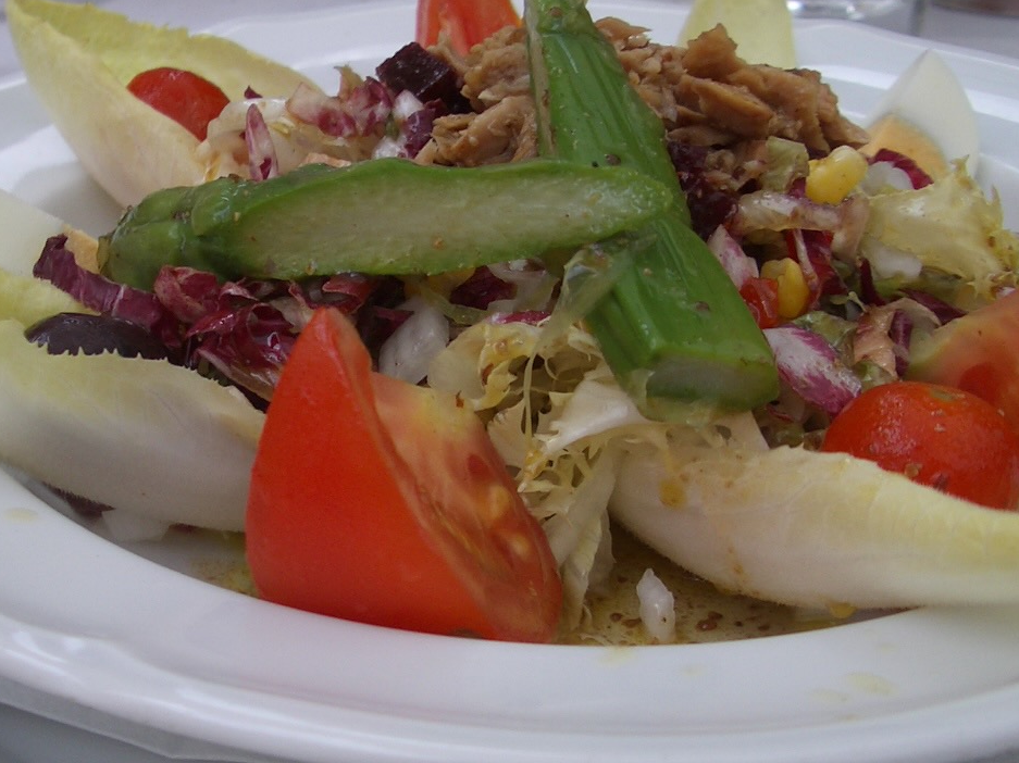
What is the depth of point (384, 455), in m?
0.198
